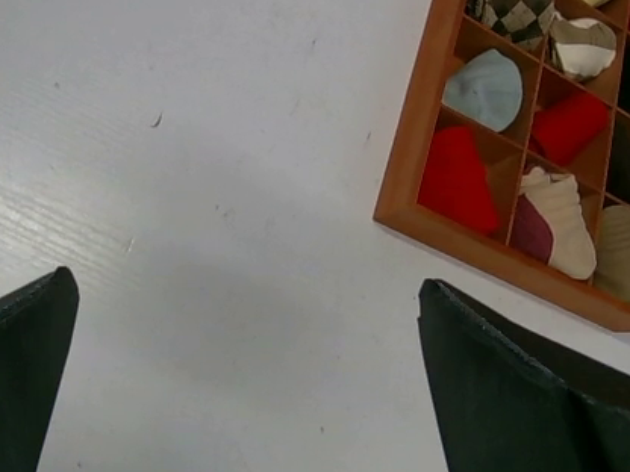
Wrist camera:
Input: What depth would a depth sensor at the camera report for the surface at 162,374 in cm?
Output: 37.8
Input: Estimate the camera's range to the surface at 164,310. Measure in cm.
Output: 38.5
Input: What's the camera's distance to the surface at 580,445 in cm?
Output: 7.5
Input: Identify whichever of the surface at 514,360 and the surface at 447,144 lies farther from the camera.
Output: surface at 447,144
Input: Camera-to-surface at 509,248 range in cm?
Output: 45.3
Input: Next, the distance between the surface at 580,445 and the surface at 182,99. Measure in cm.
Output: 38.3
